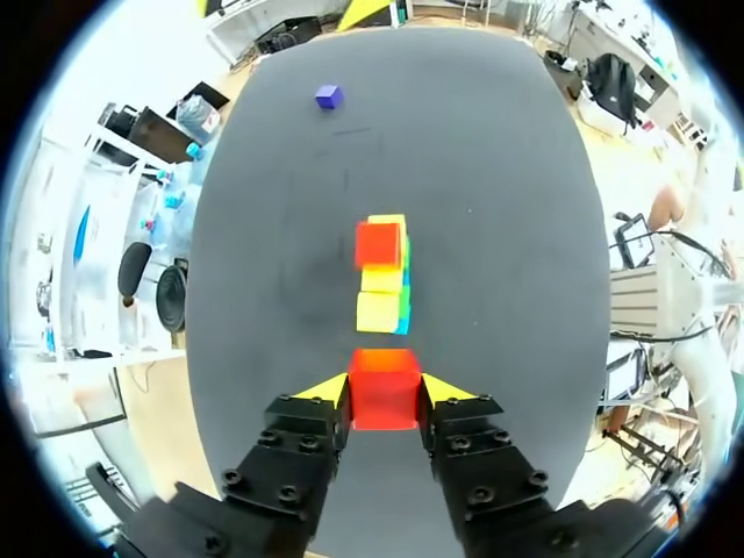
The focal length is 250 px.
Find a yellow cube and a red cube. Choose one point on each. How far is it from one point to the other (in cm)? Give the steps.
Yellow cube: pixel (376, 308), depth: about 19.4 cm
Red cube: pixel (378, 238), depth: about 16.7 cm
Offset across the image: about 5.1 cm
Depth offset = 19.4 - 16.7 = 2.7 cm
Distance = sqrt(offset across the image^2 + depth offset^2) = sqrt(5.1^2 + 2.7^2) = 5.8 cm
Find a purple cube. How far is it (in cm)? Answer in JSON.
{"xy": [329, 95], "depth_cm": 28.7}
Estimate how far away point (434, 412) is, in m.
0.076
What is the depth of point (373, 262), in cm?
16.6
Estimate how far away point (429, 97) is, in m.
0.299
